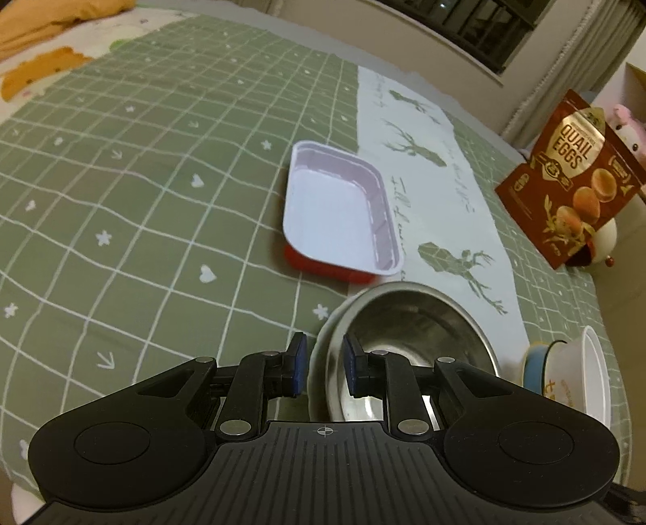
**Question:** Which one is farther, camera-wise: the spot at column 556, row 244 or the steel bowl at column 408, row 343?
**Answer:** It's the spot at column 556, row 244.

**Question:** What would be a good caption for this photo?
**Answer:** A black gripper reaches over a table with a green checked tablecloth, a metal bowl, a pale tray and a brown snack bag.

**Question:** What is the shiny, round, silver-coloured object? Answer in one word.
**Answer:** Bowl

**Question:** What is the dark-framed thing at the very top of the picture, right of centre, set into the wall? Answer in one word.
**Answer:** Window

**Question:** Can you estimate how far the desk at column 141, row 202 is from the steel bowl at column 408, row 343 (inches)?
**Answer:** Around 10.8in, point to point.

**Question:** How far are the spot at column 556, row 244 and the spot at column 79, row 324 from each other (inches)?
**Answer:** Close to 32.2in.

**Question:** Tell me if the spot at column 528, row 74 is beyond 100in from the camera.
**Answer:** No

